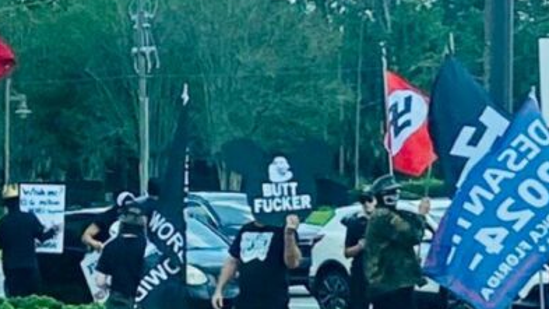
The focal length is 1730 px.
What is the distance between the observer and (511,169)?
1027 cm

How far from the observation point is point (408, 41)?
7508cm

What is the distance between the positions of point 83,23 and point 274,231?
5870 centimetres

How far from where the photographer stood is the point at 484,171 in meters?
10.3

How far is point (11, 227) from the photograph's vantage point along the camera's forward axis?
1720 cm

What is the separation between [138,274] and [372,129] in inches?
2525

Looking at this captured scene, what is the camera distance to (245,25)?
64243 mm

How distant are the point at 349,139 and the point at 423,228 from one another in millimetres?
62550

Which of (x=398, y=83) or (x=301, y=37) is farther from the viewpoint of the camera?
(x=301, y=37)

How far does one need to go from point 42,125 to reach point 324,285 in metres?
51.1

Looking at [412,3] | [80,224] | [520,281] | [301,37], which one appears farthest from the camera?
[412,3]

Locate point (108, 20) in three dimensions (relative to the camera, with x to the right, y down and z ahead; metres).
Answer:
(-6.65, -5.37, 69.14)

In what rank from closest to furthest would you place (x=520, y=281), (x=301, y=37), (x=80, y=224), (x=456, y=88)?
(x=520, y=281)
(x=456, y=88)
(x=80, y=224)
(x=301, y=37)

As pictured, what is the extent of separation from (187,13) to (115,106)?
6.26 meters

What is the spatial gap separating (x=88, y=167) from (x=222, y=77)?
36.1 feet

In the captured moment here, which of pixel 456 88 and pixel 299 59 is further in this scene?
pixel 299 59

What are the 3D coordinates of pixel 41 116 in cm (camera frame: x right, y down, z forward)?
(-980, -158, 7266)

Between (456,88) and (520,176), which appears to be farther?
(456,88)

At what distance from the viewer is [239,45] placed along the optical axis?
64.3m

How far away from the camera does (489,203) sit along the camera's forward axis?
10.3 m

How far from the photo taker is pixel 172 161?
1070cm

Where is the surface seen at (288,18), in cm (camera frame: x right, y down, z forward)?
(52, -506, 6448)

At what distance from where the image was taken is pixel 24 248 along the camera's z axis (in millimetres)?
17393
